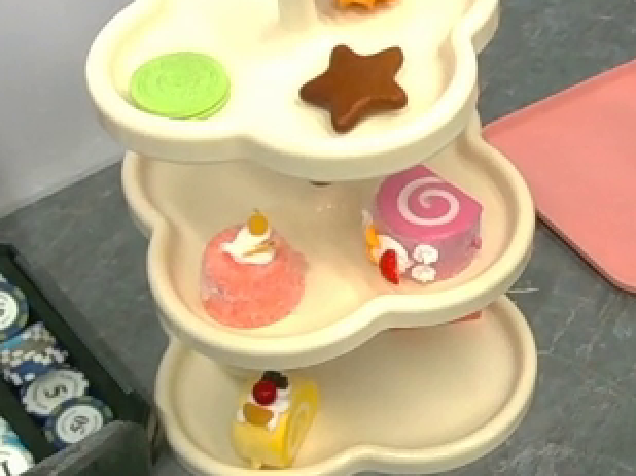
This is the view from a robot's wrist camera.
### Does a 70 millimeters opening suffice to grasp the green disc @ <178, 81> across its width?
Yes

### Report the depth value at the green disc @ <178, 81>.
402 millimeters

